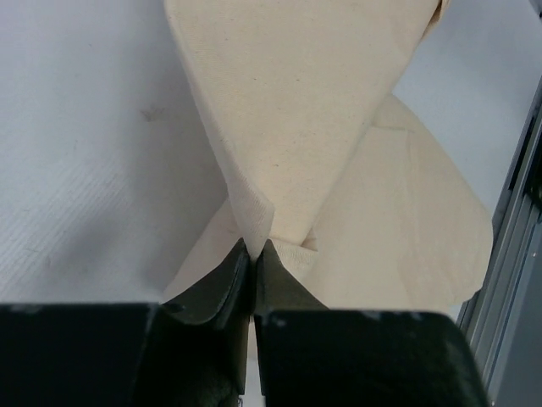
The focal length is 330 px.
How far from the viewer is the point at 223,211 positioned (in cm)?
28.4

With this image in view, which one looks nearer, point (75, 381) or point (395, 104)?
point (75, 381)

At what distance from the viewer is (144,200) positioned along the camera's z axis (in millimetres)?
259

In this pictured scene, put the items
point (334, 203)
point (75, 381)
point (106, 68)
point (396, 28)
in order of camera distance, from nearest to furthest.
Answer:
point (75, 381), point (396, 28), point (106, 68), point (334, 203)

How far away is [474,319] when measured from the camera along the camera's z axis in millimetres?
456

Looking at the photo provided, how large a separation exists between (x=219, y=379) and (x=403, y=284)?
12.81 inches

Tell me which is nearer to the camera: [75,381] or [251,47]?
[75,381]

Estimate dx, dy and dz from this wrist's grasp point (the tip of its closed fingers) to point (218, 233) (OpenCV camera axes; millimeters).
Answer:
(-37, 4, 125)

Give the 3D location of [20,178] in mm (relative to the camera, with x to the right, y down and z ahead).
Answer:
(-168, -20, 223)

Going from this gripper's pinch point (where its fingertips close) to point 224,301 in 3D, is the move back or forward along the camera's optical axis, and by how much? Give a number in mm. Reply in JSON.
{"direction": "back", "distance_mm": 70}

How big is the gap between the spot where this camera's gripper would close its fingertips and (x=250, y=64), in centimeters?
10.0

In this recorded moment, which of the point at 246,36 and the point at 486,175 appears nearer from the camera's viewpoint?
the point at 246,36

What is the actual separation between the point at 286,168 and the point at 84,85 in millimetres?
175

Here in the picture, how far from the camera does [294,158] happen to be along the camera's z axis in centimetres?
18.2

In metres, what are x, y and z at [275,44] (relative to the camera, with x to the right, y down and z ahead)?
(0.004, -0.092, 0.187)

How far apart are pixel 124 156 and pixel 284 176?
0.471 ft

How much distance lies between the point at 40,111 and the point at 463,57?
524 mm

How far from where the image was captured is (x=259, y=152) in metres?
0.174

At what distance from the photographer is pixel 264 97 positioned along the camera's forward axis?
180 millimetres

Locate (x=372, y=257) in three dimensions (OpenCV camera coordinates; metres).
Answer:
(0.104, 0.050, 0.335)

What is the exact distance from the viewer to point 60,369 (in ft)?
0.097

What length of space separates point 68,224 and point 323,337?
0.251 meters

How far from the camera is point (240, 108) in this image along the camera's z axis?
0.574ft

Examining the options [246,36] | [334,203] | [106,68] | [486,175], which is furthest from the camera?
[486,175]

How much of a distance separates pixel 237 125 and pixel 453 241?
1.026 feet

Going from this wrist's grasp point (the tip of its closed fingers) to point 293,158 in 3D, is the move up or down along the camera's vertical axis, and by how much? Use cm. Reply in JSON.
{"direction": "up", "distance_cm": 4.4}

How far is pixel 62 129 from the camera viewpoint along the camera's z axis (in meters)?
0.236
